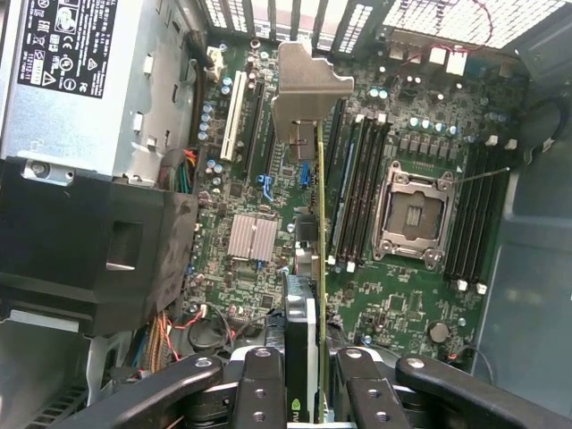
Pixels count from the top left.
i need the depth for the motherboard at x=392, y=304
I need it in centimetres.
36.4

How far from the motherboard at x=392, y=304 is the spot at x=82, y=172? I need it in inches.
11.9

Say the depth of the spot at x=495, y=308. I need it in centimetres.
34.6

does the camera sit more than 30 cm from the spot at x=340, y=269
yes

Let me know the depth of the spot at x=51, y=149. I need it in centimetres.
20.7

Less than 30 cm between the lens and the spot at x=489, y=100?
no

